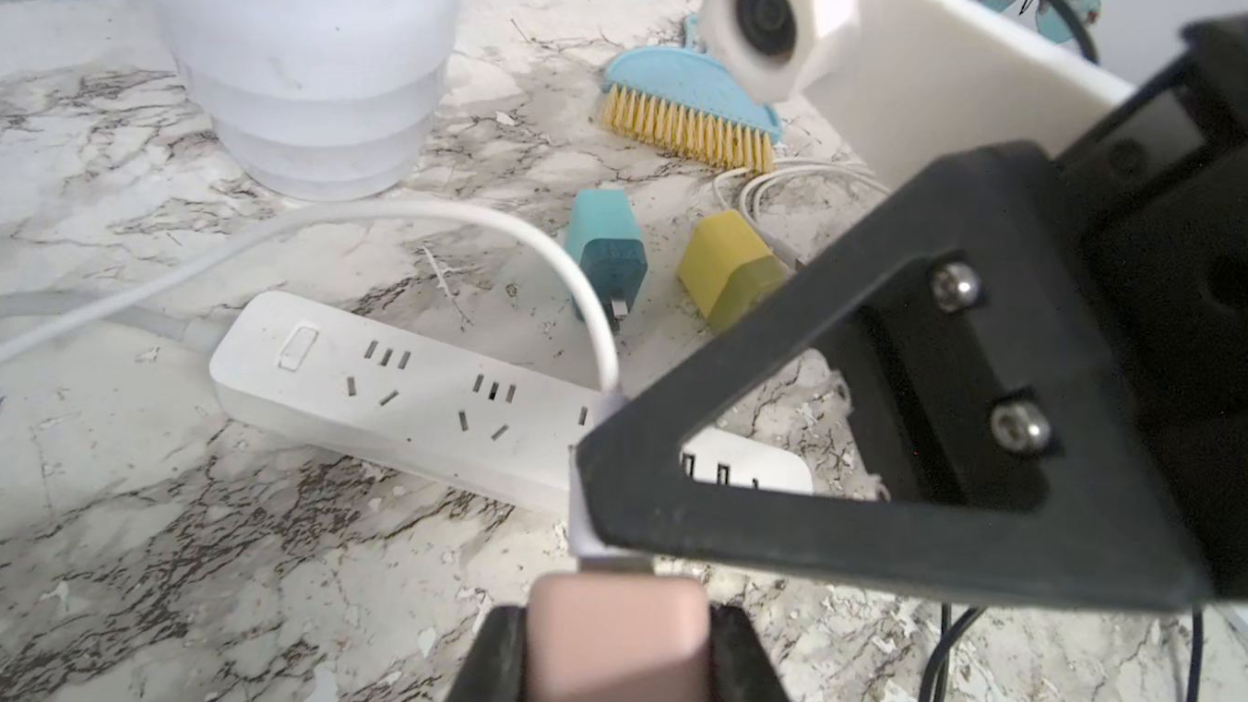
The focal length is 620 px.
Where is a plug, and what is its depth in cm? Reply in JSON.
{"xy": [719, 291], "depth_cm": 29.1}
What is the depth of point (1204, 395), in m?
0.072
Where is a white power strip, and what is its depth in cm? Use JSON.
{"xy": [369, 391], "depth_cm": 22.0}
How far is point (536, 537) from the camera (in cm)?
23.0
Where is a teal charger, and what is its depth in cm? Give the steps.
Location: (603, 241)
Opposite edges: (583, 191), (630, 308)
Size in the image = sqrt((630 - 583)^2 + (308 - 191)^2) = 126 px
Real size ≈ 5.5 cm
Depth = focal length * real size / size in the image = 620 * 5.5 / 126 = 27.1 cm
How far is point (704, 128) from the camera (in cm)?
39.1
